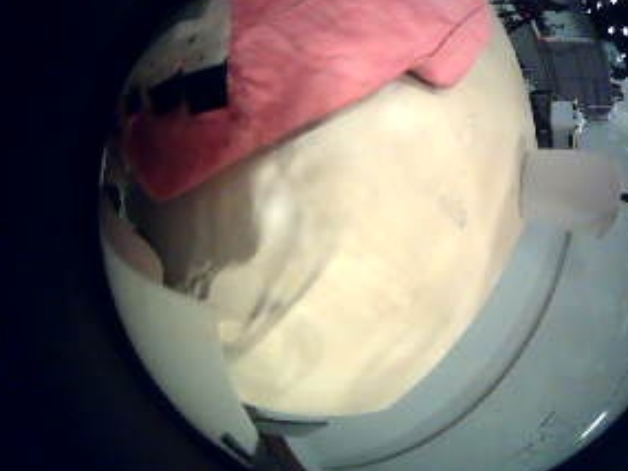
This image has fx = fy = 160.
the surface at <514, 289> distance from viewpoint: 33.4 centimetres.
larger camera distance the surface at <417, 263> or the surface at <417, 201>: The surface at <417, 263>.
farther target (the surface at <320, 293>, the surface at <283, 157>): The surface at <320, 293>.
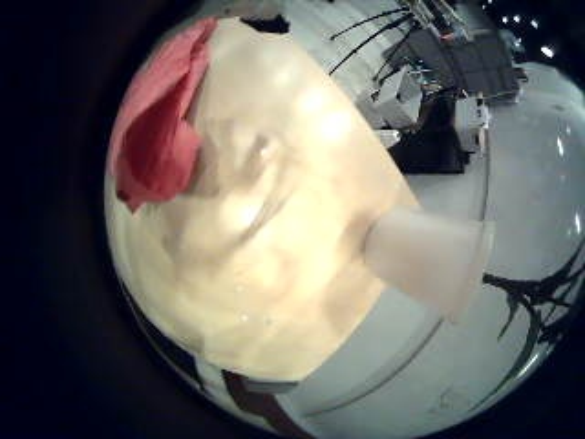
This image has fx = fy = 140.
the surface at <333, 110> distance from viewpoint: 21.1 centimetres.
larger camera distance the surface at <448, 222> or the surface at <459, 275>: The surface at <448, 222>.
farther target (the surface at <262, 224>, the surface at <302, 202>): The surface at <302, 202>.
